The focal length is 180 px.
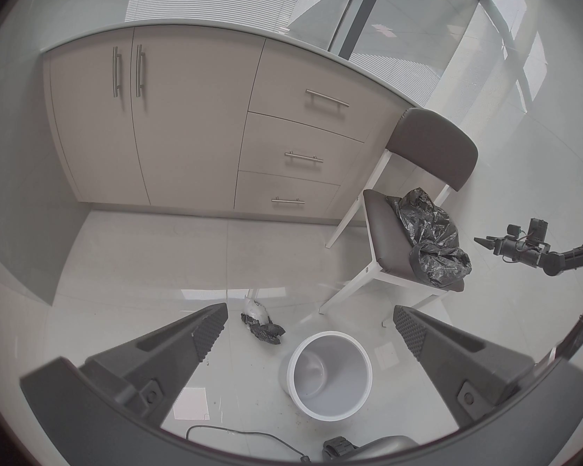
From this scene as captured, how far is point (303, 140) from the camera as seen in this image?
589 mm

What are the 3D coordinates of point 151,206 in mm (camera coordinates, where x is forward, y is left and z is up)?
(746, 675, 117)

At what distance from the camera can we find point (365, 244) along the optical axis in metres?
1.091

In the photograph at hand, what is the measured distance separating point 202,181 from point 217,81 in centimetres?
36.7

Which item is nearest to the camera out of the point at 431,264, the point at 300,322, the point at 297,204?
the point at 431,264

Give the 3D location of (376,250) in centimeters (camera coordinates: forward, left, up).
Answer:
(44.0, -22.0, -4.9)

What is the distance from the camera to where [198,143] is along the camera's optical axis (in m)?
0.526

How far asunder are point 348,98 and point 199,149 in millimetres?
527

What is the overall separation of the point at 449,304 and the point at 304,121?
135.4cm

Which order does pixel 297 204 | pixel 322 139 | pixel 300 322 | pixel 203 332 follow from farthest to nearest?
pixel 297 204
pixel 300 322
pixel 322 139
pixel 203 332

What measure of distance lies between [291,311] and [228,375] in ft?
1.111

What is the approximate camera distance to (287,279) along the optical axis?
80.0 cm

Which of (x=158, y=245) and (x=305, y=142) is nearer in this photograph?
(x=305, y=142)

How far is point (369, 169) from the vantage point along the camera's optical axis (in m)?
0.737

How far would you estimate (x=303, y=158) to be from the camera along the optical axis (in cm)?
62.8

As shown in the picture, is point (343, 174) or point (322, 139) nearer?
point (322, 139)

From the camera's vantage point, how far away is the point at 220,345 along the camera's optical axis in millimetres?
558

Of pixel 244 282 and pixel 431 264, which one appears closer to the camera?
pixel 431 264

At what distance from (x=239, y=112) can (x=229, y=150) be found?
13.7 cm

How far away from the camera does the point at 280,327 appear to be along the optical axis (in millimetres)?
572

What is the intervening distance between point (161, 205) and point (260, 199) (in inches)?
17.36

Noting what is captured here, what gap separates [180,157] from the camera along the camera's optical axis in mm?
549

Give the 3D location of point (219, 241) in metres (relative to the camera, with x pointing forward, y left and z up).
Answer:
(0.818, 0.333, -0.041)
